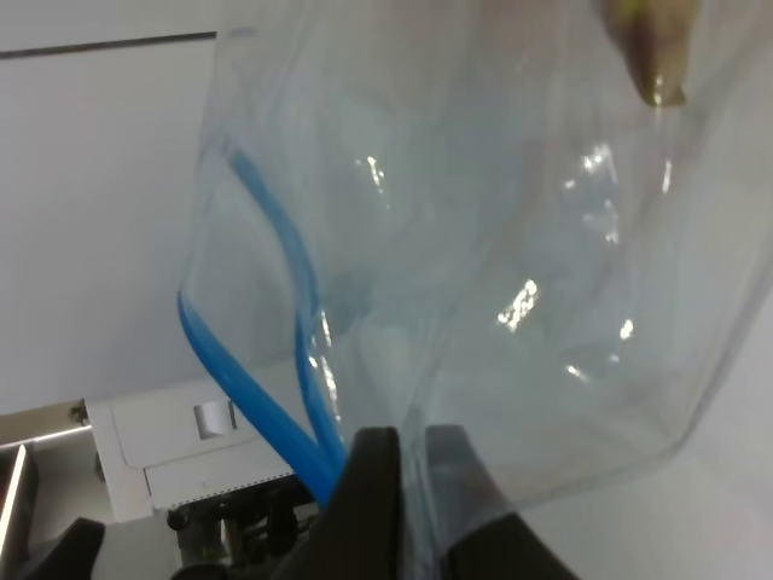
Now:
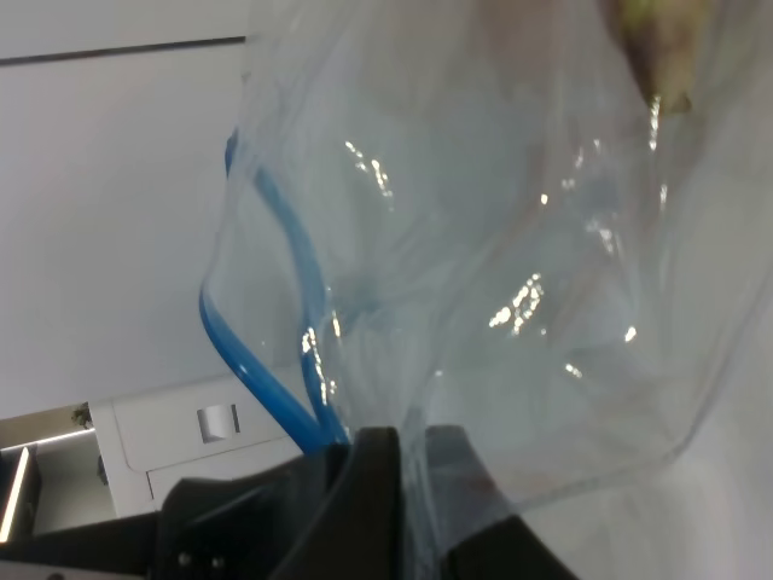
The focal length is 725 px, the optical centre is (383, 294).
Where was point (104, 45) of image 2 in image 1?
[96, 40]
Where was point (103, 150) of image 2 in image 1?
[96, 146]
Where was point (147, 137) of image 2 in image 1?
[141, 132]
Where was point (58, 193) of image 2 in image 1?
[51, 190]
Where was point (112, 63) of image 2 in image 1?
[105, 58]
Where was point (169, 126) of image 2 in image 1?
[162, 121]
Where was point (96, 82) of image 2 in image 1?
[88, 78]
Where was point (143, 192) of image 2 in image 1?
[136, 188]
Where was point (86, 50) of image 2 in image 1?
[78, 45]
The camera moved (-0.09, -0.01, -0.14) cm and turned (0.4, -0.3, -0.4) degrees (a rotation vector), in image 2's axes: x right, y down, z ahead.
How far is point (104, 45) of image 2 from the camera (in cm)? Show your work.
Same point in image 1: (96, 40)
Lens distortion: small
Corrected for the turn = (96, 40) rotated by (-0.4, 0.3, 0.4) degrees = (103, 44)
Parallax in x = 103 - 104 = -1 px, too small to triangulate
Depth by eye ≈ 66.2 cm
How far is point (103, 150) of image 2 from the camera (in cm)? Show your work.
Same point in image 1: (96, 146)
Lens distortion: small
Corrected for the turn = (96, 146) rotated by (-0.4, 0.3, 0.4) degrees = (102, 150)
Parallax in x = 102 - 103 = -1 px, too small to triangulate
Depth by eye ≈ 72.5 cm
